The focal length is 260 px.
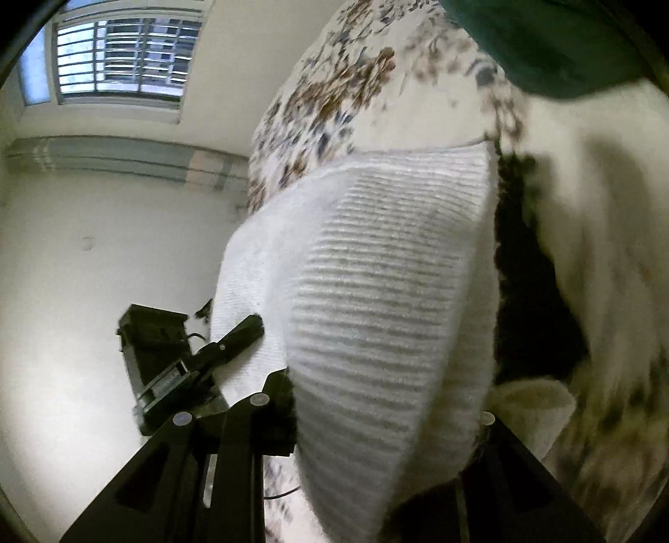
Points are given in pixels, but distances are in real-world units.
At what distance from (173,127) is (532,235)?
6.251ft

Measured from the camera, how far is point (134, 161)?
124.9cm

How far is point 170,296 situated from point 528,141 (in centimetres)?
207.0

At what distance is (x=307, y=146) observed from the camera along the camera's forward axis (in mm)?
410

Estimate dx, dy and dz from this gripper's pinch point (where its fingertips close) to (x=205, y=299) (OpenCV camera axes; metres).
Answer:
(-0.989, 0.090, 1.692)

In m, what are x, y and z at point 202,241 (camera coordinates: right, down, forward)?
(-1.041, -0.328, 1.844)

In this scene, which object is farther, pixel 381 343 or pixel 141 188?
pixel 141 188

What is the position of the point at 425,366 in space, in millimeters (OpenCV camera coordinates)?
(28, 26, 74)

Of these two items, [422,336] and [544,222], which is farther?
[544,222]

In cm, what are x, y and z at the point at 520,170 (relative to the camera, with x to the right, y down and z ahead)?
(12.9, -7.8, 13.1)

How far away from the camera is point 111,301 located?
1375 millimetres

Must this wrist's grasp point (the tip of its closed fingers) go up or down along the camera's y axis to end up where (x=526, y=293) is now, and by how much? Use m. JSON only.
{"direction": "up", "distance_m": 0.030}

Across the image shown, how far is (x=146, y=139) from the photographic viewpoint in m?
1.254

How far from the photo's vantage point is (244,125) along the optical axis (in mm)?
1340

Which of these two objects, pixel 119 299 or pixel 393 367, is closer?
pixel 393 367

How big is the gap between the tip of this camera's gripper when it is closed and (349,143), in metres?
0.277

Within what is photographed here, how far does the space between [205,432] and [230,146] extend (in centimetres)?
191.3

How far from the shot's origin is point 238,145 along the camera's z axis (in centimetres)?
153.2

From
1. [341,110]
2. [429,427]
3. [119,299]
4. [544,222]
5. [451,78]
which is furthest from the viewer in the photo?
[119,299]

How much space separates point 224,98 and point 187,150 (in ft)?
1.787

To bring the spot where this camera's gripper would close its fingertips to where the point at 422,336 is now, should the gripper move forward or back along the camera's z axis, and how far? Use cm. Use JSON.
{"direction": "back", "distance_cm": 5.1}

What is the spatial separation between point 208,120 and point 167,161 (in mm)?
416

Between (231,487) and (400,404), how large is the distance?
0.174ft

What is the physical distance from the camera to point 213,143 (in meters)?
1.471

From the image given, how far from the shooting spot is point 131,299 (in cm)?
147.3

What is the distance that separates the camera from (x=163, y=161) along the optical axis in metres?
1.343

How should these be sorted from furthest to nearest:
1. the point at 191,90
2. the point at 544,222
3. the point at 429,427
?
1. the point at 191,90
2. the point at 544,222
3. the point at 429,427
